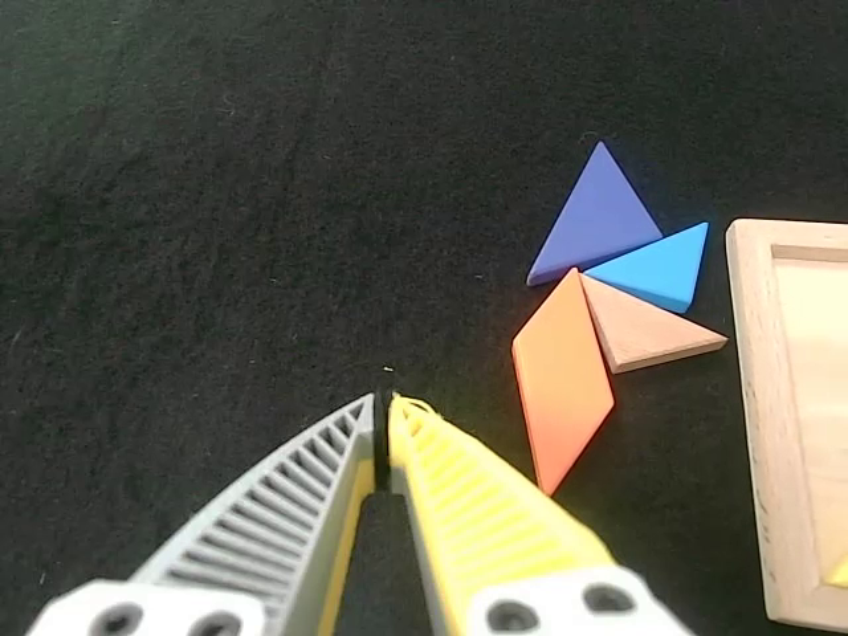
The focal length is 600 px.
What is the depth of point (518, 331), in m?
0.191
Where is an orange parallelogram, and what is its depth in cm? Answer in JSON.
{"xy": [565, 379], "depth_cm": 17.2}
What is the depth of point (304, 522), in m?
0.094
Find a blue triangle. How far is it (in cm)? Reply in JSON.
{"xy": [657, 268], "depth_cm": 18.9}
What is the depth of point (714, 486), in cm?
16.3
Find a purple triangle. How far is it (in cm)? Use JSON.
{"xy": [600, 213], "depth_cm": 20.2}
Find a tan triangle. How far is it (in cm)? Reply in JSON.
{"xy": [643, 333], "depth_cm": 17.8}
